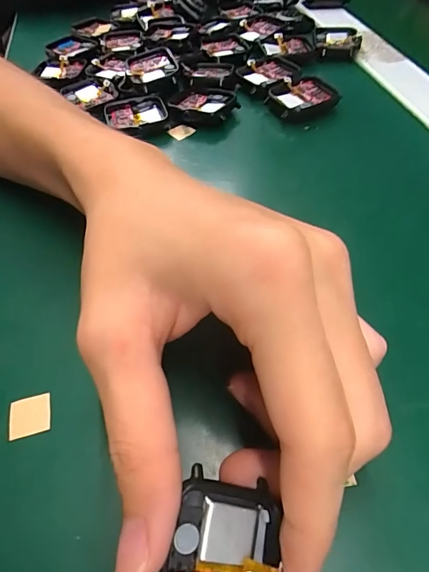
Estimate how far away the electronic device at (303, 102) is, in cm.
27.3
